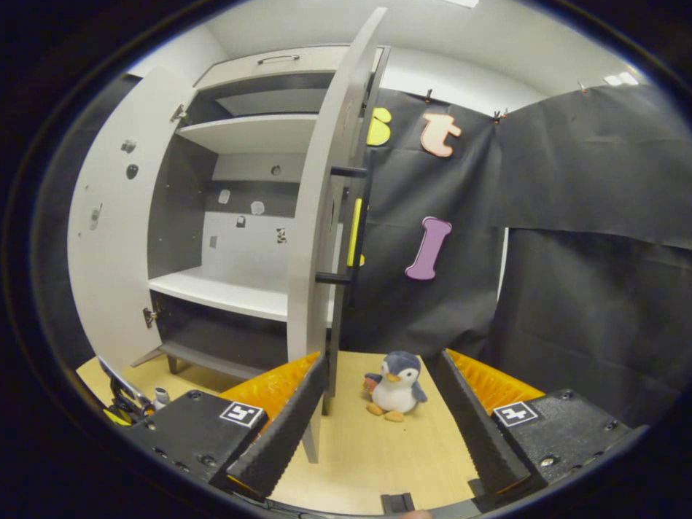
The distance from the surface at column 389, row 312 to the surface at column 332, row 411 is 546 mm.
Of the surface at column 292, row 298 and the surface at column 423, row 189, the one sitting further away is the surface at column 423, row 189.
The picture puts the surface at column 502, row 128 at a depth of 759 mm.
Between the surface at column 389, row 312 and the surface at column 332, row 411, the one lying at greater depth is the surface at column 389, row 312.
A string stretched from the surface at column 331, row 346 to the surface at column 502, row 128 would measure 1245 mm.
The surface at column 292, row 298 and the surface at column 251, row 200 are 576 mm apart.
